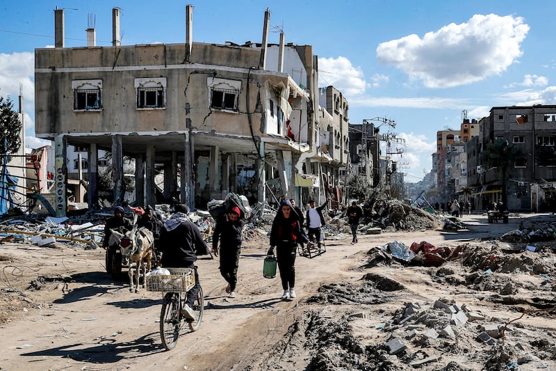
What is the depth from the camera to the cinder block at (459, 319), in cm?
710.5
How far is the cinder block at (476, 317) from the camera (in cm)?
746.5
